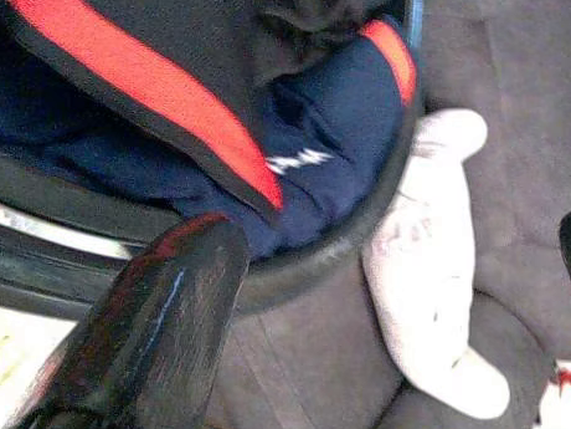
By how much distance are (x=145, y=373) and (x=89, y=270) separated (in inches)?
3.13

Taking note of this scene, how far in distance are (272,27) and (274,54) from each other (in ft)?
0.035

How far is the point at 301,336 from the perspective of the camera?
677 mm

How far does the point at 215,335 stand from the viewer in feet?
0.292

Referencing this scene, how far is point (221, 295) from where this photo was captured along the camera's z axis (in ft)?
0.301

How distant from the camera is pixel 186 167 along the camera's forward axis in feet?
0.480

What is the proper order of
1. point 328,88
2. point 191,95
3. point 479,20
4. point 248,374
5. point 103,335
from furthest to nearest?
point 479,20 → point 248,374 → point 328,88 → point 191,95 → point 103,335

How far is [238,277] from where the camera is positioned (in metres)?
0.107

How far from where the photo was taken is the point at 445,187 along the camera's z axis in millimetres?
708

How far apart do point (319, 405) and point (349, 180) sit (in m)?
0.582

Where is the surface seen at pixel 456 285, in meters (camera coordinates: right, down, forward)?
(0.253, 0.105, 0.734)

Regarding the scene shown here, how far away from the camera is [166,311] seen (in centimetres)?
6.8

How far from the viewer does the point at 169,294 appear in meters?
0.070

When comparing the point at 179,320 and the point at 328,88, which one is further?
the point at 328,88

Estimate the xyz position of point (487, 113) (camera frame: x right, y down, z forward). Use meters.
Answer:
(0.355, -0.177, 0.860)

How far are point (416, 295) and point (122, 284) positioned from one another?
69.1 centimetres

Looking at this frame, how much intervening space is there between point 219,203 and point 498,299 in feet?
3.002

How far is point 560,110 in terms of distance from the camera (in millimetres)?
839

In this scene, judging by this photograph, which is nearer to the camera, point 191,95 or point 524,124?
point 191,95

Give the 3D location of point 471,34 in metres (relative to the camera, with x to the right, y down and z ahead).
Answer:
(0.310, -0.301, 0.815)

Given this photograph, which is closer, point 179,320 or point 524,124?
point 179,320

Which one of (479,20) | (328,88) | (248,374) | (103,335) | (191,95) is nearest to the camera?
(103,335)

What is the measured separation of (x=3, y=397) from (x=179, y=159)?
2.751ft
